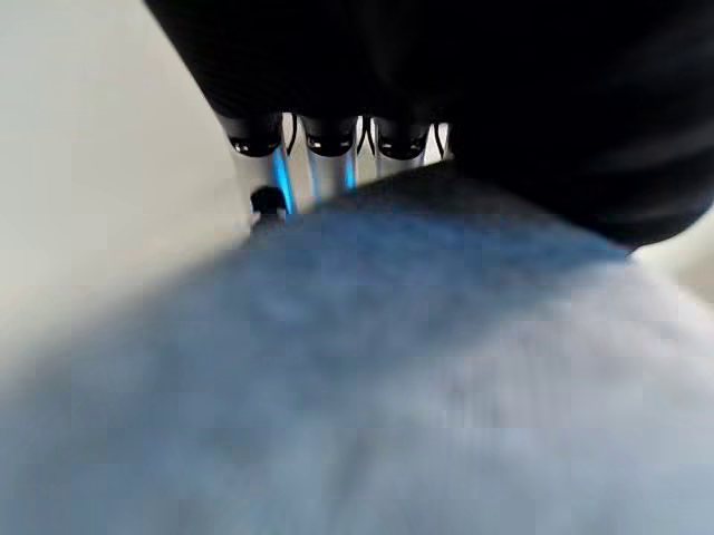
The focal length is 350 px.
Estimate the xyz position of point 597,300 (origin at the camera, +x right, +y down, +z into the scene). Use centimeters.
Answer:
(5.2, 0.3, 7.8)

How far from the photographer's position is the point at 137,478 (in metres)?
0.060

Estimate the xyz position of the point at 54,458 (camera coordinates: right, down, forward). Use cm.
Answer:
(-5.6, 3.1, 6.3)

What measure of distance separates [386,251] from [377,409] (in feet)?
0.129

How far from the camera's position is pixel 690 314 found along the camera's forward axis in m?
0.077

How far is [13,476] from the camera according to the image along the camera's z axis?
6.3 cm

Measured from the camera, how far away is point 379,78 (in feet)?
0.225

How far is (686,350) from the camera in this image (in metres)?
0.071

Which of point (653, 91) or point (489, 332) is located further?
point (489, 332)

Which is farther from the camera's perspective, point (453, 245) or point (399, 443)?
point (453, 245)

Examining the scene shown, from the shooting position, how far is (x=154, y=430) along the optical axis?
66mm

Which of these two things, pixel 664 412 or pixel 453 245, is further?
pixel 453 245

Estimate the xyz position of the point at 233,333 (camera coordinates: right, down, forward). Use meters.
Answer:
(-0.030, 0.010, 0.079)

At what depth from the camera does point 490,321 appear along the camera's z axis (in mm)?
76

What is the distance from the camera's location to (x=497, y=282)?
0.082 metres

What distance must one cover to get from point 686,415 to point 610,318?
21mm

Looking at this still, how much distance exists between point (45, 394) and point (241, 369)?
4.2 cm

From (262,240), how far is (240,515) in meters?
0.063

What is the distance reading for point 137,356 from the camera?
3.02 inches

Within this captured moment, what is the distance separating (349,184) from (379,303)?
67mm
